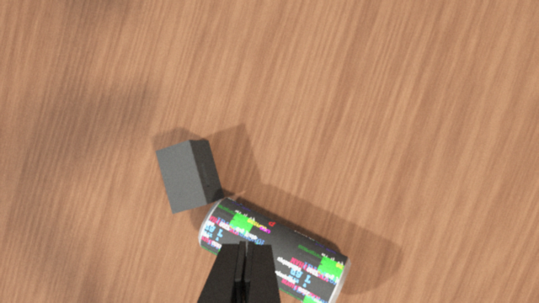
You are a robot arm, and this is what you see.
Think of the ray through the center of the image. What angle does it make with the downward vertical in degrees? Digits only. 16
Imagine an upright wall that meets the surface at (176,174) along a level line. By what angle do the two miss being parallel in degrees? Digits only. 90
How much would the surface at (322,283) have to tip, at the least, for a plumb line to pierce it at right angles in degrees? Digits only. 12
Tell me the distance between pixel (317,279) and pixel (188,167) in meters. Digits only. 0.15
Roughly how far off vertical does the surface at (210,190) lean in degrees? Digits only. 0
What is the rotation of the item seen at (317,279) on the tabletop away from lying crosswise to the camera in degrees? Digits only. 23
